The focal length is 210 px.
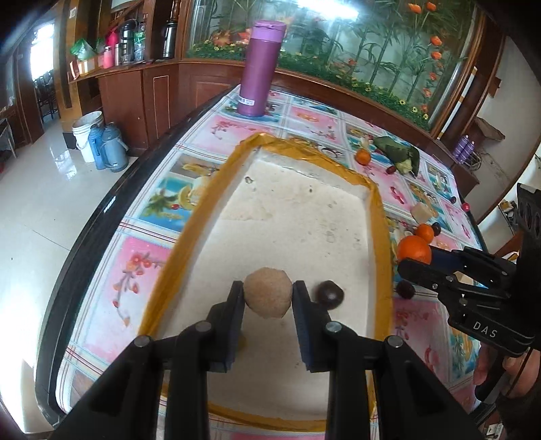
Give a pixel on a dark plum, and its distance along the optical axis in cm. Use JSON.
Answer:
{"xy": [330, 295], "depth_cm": 17.0}

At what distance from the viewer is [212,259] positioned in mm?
188

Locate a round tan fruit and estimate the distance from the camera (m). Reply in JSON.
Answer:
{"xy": [268, 292], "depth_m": 0.110}

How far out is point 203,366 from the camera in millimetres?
60

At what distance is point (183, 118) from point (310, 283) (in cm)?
37.8

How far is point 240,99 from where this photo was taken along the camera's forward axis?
36.2 cm

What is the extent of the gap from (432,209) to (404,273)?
0.34m

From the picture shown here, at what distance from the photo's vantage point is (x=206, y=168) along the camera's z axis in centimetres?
26.2

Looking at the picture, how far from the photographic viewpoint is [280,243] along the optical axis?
0.708 ft

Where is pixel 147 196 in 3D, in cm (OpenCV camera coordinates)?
(-14.0, -4.3, 21.2)

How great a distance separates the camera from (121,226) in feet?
0.60

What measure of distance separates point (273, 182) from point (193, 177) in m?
0.10

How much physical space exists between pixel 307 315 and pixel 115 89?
1593mm

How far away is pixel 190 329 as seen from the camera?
7.3cm

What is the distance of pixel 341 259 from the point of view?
0.721 feet

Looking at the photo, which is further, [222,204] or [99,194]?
[99,194]

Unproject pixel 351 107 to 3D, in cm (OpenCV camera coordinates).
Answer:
(51.4, -76.7, 102.5)

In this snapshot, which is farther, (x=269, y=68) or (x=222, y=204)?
(x=269, y=68)

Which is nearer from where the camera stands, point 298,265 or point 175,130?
point 298,265
